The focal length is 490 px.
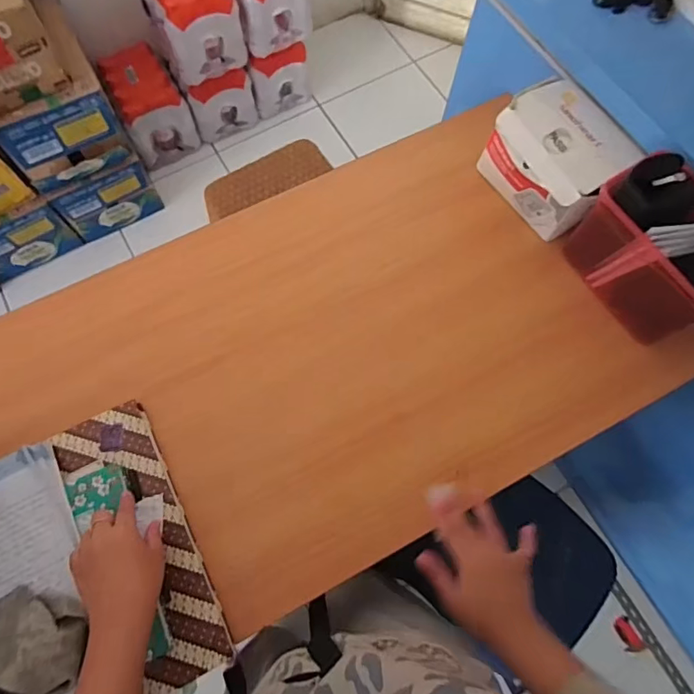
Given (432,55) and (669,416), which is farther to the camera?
(432,55)

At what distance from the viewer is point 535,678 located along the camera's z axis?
48.2 cm

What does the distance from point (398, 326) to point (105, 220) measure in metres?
1.161

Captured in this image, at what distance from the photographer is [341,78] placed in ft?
5.501

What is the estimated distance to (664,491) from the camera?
1273 mm

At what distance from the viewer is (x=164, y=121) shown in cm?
144.2

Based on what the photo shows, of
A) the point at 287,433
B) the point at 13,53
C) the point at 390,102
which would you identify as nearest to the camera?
the point at 287,433

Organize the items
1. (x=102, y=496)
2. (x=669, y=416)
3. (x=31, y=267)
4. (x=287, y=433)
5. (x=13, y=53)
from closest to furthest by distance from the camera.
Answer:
(x=102, y=496)
(x=287, y=433)
(x=13, y=53)
(x=669, y=416)
(x=31, y=267)

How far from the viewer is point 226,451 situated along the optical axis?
24.00 inches

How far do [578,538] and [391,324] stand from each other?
1.775 feet

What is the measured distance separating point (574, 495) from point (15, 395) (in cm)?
130.2

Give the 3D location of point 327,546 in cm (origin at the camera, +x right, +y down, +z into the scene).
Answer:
(-2.6, 23.6, 58.8)

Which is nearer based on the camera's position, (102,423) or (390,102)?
(102,423)

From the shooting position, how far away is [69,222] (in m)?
1.348

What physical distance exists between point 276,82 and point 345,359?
124.0 centimetres

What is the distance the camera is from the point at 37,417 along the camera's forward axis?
604mm

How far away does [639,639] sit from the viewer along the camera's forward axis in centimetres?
124.6

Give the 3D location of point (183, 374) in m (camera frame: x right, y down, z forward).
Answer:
(-0.216, 0.035, 0.630)

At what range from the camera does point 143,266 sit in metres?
0.674

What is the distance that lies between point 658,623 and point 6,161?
1967 mm

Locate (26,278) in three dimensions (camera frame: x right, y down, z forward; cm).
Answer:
(-97.0, -20.7, 141.9)

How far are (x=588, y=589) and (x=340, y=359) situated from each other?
24.10 inches

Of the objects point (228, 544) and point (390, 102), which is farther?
point (390, 102)
